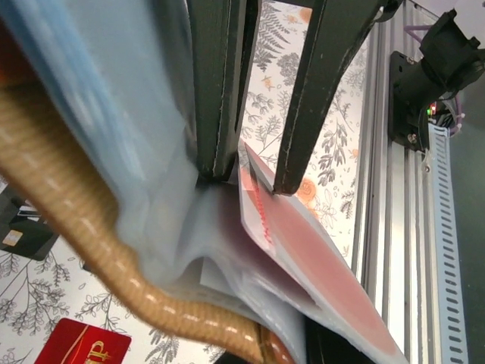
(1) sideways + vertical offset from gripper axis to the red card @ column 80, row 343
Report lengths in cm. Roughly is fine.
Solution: left by 16, then down by 14
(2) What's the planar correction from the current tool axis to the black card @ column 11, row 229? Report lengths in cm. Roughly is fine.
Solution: left by 22, then down by 7
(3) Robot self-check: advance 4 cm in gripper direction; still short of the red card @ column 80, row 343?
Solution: yes
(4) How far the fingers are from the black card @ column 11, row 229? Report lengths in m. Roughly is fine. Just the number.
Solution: 0.27
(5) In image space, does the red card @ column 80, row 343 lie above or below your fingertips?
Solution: below
